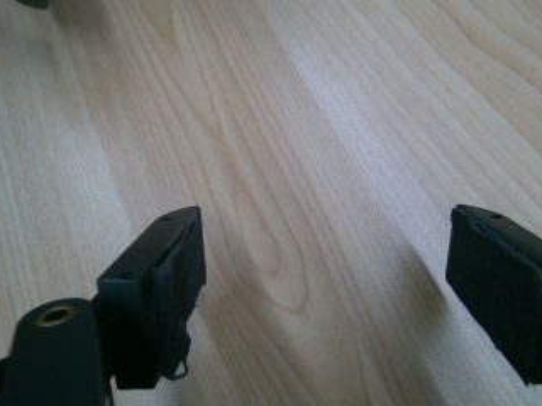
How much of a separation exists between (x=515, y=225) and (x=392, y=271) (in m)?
0.041

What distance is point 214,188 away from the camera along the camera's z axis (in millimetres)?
124

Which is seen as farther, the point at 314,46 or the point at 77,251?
the point at 314,46

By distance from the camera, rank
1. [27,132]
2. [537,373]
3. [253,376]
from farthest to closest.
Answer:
[27,132], [253,376], [537,373]

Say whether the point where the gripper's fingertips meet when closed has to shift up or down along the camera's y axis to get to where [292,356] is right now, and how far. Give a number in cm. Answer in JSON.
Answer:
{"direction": "down", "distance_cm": 3.6}

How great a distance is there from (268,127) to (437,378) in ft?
0.309

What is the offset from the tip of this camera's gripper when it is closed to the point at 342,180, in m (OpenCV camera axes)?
(0.008, -0.014, 0.010)

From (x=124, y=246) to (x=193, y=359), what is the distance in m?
0.041

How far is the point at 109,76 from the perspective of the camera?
14.5 centimetres

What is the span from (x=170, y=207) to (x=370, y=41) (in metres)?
0.100

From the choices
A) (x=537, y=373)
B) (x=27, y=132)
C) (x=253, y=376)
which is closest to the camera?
(x=537, y=373)

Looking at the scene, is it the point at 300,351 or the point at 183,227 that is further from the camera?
the point at 300,351

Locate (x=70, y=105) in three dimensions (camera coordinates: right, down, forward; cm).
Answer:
(-7.4, -3.6, 14.1)

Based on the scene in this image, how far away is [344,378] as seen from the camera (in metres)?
0.099

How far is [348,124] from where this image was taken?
130mm

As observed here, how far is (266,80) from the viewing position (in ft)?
0.458

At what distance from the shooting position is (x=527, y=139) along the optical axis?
0.123 m

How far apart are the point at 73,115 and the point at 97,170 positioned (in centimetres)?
2.6

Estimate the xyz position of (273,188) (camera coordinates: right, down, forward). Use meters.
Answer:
(0.001, -0.005, 0.122)

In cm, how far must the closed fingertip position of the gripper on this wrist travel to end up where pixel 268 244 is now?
1.9

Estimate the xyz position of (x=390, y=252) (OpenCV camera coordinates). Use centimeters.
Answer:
(3.7, 1.5, 11.1)

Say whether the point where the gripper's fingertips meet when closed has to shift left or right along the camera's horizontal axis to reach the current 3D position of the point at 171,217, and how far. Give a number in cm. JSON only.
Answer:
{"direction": "left", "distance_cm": 3.9}

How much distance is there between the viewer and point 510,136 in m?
0.124

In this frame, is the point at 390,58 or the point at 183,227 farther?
the point at 390,58

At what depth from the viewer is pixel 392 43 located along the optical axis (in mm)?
143

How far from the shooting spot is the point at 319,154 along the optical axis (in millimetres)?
126

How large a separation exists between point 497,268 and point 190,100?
11.3cm
